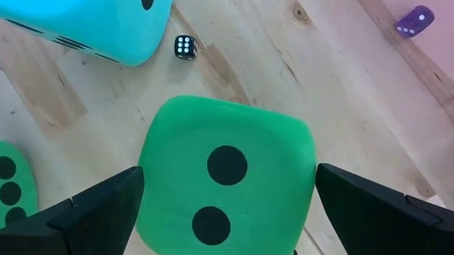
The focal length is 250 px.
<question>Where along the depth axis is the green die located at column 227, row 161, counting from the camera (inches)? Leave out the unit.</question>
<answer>4.2</answer>
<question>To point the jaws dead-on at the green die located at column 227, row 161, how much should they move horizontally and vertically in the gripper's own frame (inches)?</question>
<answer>left 0.2, then up 0.3</answer>
